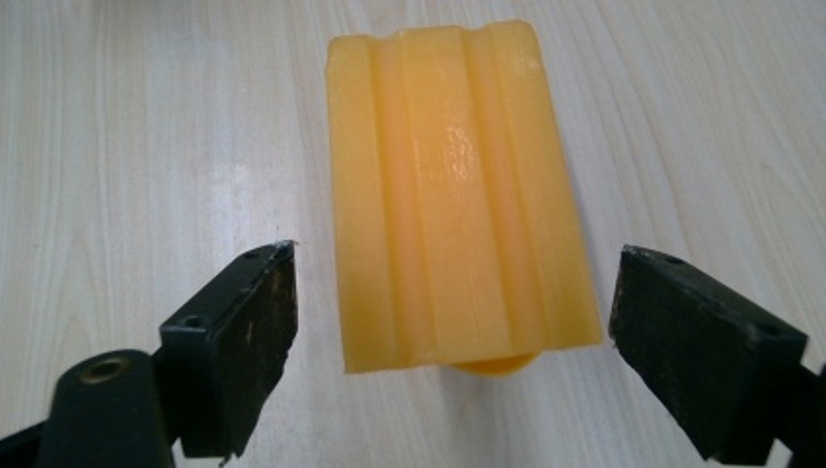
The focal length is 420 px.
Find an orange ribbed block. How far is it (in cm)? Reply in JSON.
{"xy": [466, 287], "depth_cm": 11.9}
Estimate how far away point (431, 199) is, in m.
0.12
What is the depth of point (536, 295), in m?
0.12
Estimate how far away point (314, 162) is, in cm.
22.2
